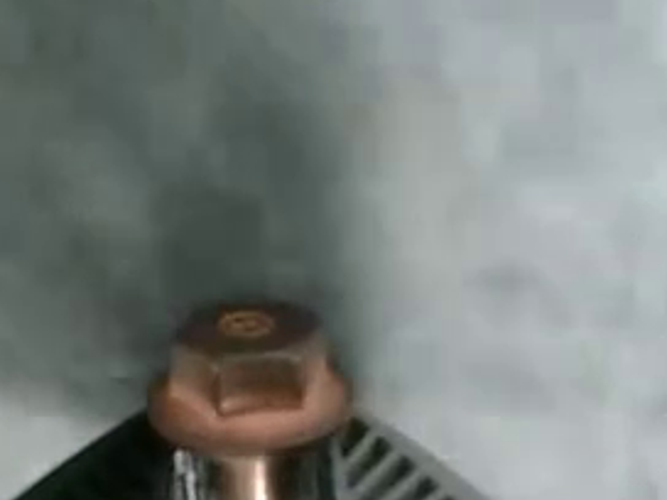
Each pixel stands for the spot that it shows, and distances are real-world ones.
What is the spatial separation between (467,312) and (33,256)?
4.3 centimetres

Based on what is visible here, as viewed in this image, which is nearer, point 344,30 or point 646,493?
point 344,30

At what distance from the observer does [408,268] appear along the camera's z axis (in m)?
0.109

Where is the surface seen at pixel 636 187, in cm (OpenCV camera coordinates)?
(2.8, -0.6, 10.7)

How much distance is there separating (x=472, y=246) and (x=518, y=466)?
0.026 metres

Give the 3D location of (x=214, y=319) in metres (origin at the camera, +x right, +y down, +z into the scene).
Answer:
(-0.012, 0.007, 0.108)

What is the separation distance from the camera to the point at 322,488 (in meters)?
0.110

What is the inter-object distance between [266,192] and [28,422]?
0.035 m

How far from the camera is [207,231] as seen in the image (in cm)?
10.6

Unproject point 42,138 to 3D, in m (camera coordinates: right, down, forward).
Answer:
(-0.027, -0.010, 0.102)

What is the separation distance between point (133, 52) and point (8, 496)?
0.050 m

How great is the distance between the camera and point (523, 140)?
104 millimetres

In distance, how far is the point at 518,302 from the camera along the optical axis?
11.1 centimetres

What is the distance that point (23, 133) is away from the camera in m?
0.101

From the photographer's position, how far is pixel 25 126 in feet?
0.331

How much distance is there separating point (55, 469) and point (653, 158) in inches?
2.54

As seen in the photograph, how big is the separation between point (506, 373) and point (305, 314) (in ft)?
0.071

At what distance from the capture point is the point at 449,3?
99 millimetres

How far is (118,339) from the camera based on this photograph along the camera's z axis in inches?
4.33
